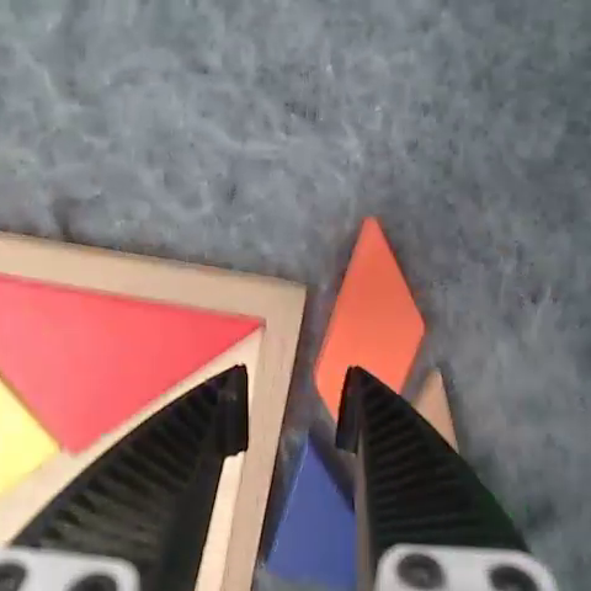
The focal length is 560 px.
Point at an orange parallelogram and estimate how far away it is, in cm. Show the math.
Location: (373, 308)
Endpoints: (333, 311), (421, 340)
Size in pixels = √((421 − 333)² + (340 − 311)²) = 93 px
Physical size ≈ 2.8 cm
Depth = focal length × physical size / size in pixels = 560 × 2.8 / 93 = 16.9 cm
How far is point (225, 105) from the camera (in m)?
0.152
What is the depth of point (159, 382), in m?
0.163
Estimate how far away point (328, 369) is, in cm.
16.6
